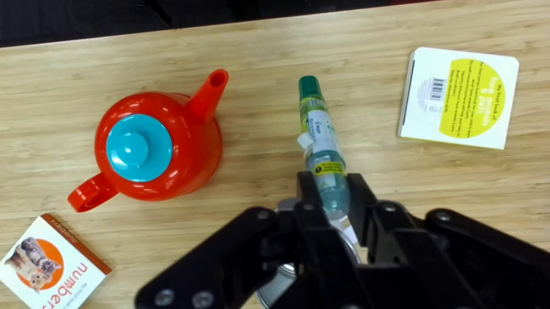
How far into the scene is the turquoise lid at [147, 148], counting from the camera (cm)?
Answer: 25.6 centimetres
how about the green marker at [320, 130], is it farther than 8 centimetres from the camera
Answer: yep
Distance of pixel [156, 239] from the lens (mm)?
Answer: 360 millimetres
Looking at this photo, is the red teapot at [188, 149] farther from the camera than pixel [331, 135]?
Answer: yep
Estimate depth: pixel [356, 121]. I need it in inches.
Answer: 13.3 inches
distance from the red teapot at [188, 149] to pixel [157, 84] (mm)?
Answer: 117 millimetres
